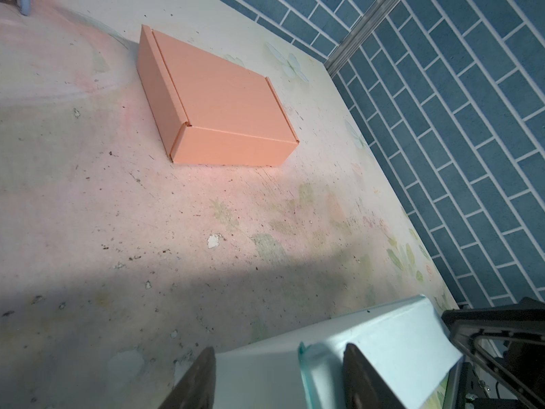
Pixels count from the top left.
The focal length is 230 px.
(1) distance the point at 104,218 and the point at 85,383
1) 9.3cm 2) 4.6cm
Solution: 1
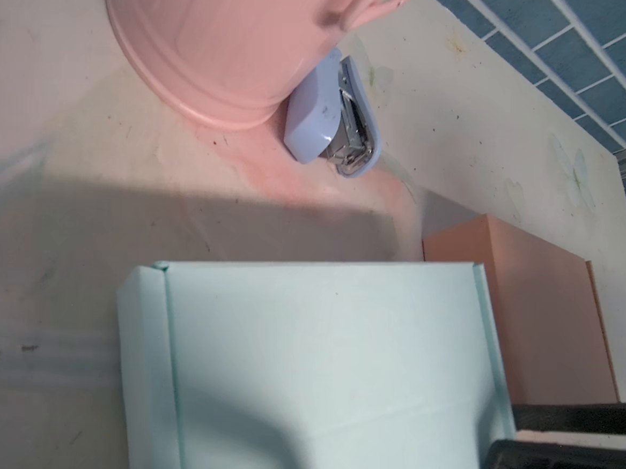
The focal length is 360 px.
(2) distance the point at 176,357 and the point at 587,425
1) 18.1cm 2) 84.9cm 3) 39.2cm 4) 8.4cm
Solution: 1
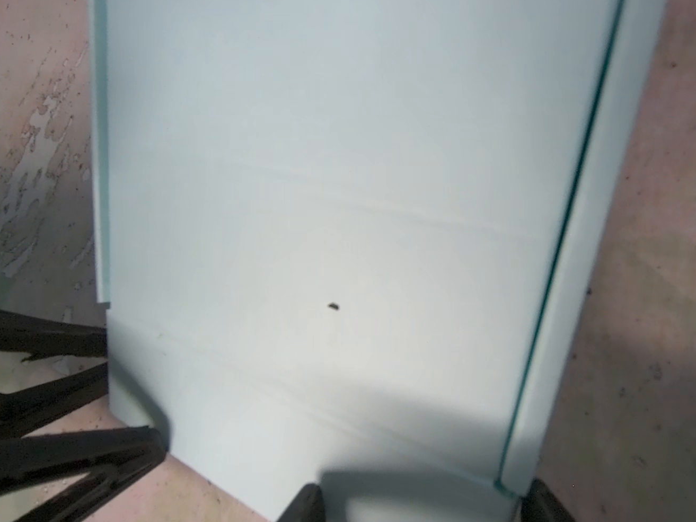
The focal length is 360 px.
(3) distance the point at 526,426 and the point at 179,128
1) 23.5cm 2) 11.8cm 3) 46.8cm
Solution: 2
